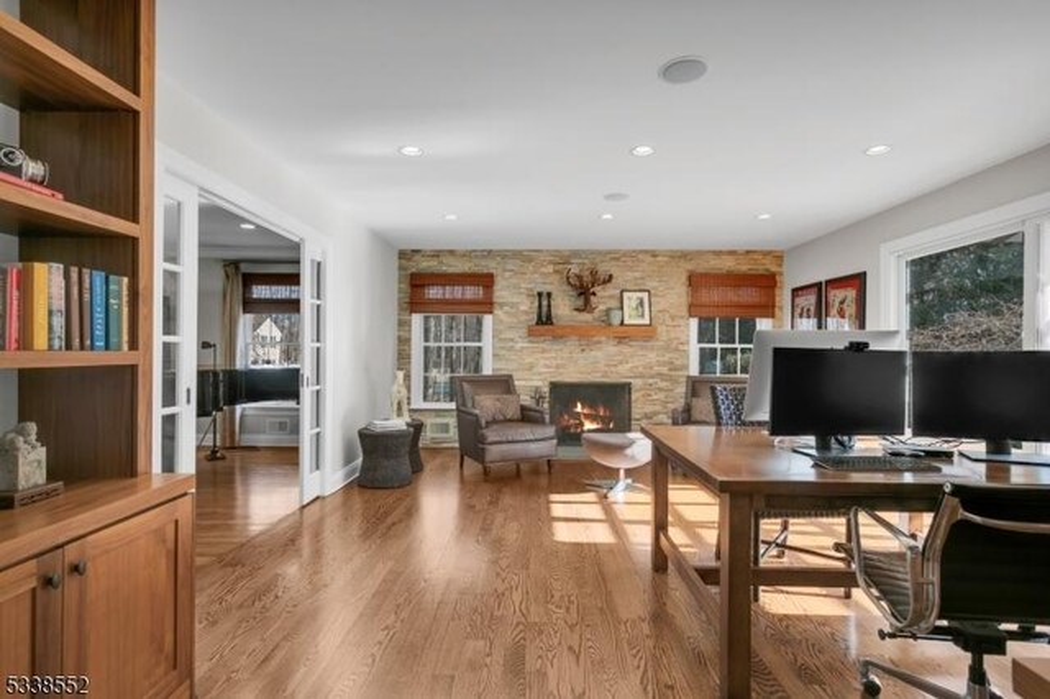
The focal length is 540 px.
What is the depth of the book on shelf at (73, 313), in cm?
157.8
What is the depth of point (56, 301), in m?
1.531
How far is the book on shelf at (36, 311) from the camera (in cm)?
146.9
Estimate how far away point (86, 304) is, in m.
1.619
